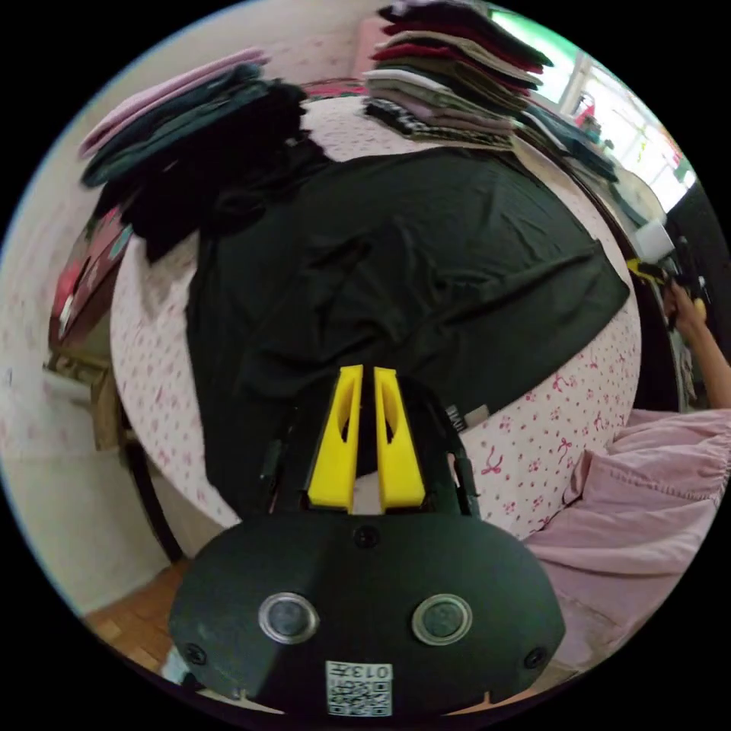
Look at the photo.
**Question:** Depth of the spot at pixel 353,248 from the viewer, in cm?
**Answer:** 25.6 centimetres

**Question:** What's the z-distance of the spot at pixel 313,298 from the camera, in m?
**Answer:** 0.243 metres

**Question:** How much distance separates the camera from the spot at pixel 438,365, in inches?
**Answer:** 9.0 inches

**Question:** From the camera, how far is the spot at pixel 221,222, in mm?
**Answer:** 250 millimetres

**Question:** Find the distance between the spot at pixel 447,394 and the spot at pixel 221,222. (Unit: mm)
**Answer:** 420 millimetres

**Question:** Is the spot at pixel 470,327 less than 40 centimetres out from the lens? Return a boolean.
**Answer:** true

